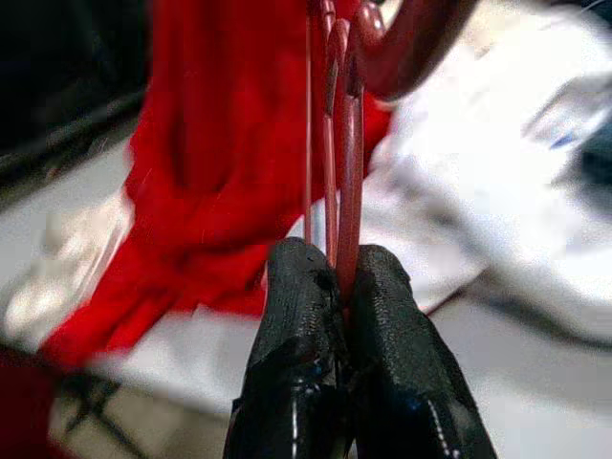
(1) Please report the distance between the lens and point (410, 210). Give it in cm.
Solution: Roughly 21.1 centimeters
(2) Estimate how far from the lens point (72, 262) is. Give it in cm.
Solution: Roughly 34.7 centimeters
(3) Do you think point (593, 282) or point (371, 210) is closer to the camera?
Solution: Point (593, 282)
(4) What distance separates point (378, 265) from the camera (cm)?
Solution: Roughly 7.8 centimeters
